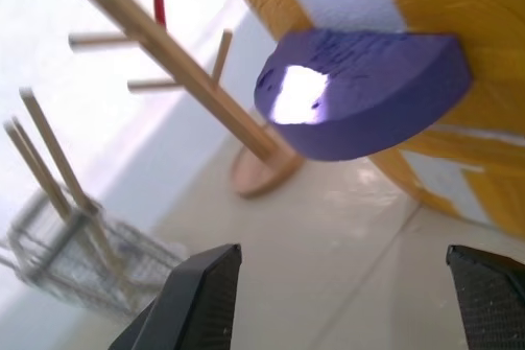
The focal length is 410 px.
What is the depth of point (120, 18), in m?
0.36
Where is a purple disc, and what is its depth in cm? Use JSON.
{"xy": [344, 96], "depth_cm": 13.6}
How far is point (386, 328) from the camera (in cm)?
27.0
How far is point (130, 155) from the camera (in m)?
0.69
